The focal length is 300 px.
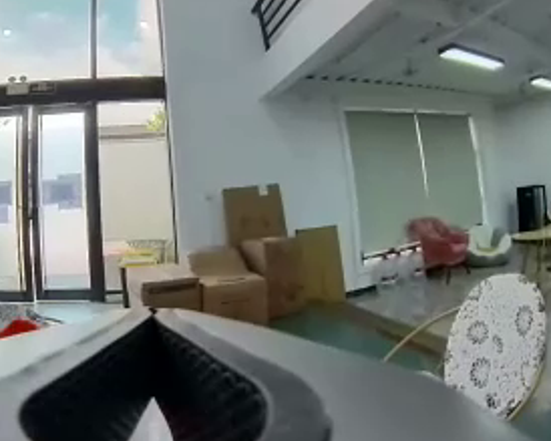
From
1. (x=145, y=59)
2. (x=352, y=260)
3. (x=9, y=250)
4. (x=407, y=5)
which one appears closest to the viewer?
(x=407, y=5)

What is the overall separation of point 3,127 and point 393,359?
430.0 centimetres

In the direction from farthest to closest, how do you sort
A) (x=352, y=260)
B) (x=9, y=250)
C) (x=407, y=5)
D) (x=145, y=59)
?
(x=352, y=260) > (x=145, y=59) > (x=9, y=250) > (x=407, y=5)

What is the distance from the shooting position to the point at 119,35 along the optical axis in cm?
299.8

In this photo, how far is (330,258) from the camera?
151.73 inches

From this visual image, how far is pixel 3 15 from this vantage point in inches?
89.37

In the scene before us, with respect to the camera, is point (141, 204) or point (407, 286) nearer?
point (141, 204)

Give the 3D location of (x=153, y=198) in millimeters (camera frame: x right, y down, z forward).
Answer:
(-1375, -228, 3324)

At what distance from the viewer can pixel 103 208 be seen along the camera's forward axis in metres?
3.071

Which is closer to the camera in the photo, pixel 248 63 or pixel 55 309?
pixel 55 309

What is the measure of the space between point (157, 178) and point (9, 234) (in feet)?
6.236

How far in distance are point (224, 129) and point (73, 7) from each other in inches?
104.56

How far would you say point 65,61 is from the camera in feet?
8.914

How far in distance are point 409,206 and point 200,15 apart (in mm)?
3969

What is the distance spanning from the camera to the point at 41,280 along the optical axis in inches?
109.70

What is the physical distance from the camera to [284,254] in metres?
2.900

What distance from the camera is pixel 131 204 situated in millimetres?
3213

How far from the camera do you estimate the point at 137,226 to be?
128.24 inches

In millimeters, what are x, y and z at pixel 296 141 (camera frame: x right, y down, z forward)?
(286, -945, 3805)

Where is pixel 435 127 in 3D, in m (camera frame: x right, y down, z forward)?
(2.728, -1.402, 5.082)

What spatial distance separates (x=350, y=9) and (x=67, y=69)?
314.7 centimetres

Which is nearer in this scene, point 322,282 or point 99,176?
point 99,176

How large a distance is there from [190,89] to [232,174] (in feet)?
3.646
